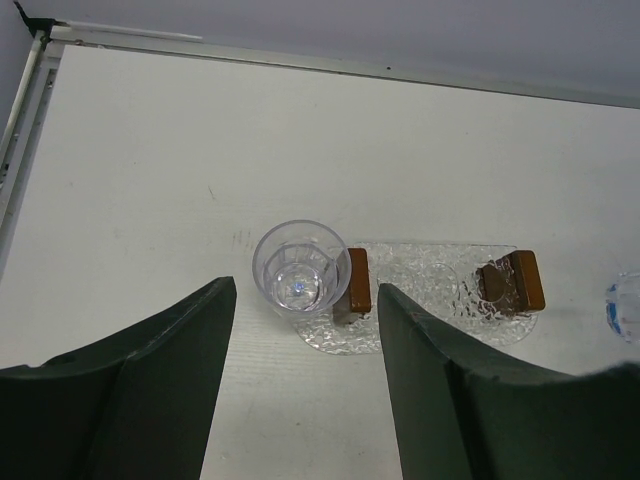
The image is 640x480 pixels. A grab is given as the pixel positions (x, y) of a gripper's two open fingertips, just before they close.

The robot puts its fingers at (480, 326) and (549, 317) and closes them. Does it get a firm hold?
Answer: No

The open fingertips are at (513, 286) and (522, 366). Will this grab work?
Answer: No

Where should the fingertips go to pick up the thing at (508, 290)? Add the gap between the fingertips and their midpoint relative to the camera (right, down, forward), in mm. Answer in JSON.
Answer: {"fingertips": [[481, 255], [535, 321]], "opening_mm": 82, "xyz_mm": [193, 44, 397]}

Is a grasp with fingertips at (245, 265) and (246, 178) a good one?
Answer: No

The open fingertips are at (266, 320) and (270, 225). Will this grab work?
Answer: Yes

